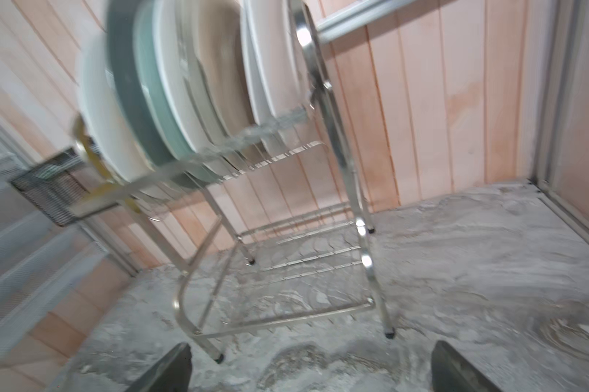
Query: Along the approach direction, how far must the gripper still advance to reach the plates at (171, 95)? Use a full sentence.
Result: The along-axis distance from the fingertips to the plates at (171, 95) works out to 7.6 inches.
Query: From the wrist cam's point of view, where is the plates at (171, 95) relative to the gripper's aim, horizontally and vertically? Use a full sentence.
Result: For the TCP to aim directly at the plates at (171, 95), the required in-plane correction is 5.4 inches left and 3.1 inches up.
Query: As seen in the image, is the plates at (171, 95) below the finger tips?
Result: No.
